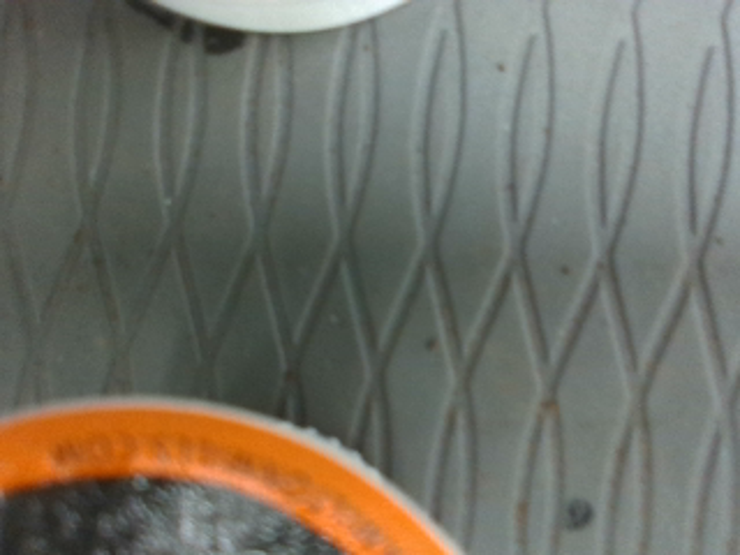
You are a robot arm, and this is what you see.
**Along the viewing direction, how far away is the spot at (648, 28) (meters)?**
0.081 m

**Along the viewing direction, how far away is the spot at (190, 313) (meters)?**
0.082 m

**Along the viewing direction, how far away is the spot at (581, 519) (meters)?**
0.081 m

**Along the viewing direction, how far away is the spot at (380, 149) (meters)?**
0.081 m

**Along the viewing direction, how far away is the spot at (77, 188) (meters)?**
0.083 m

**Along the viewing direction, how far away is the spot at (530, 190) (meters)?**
0.081 m

